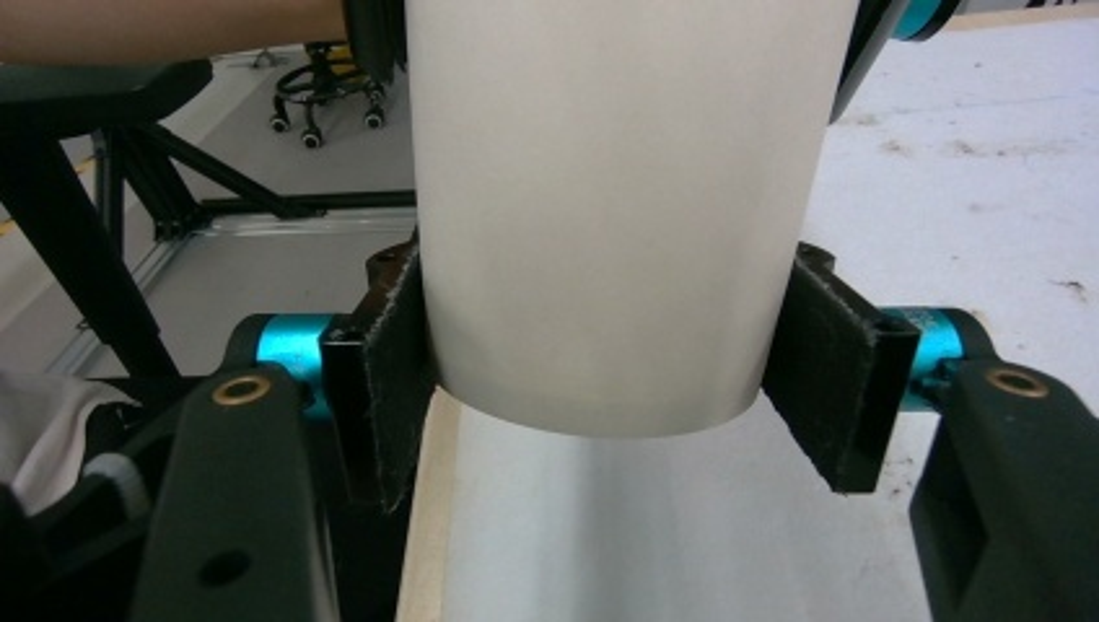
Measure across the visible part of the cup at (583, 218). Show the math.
Physical size ≈ 5.6 cm
Edges: (421, 218), (802, 218)
Size in pixels = 802 - 421 = 381 px
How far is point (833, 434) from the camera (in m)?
0.08
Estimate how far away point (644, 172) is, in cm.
7.0
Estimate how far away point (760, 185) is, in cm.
7.4
